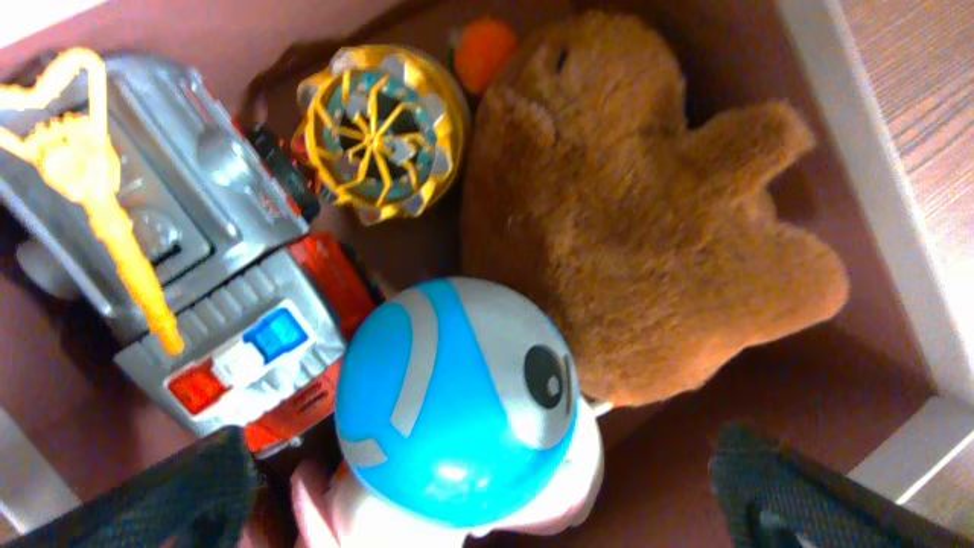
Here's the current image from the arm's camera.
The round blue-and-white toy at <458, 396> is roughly 5.4 centimeters across.
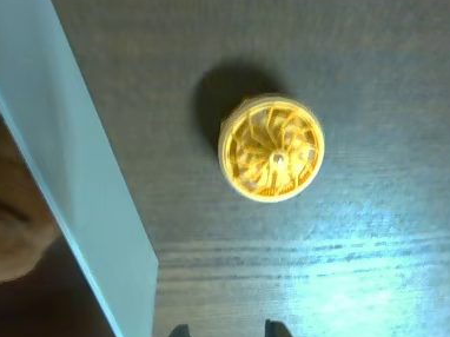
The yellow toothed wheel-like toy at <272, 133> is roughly 5.2 centimeters across.
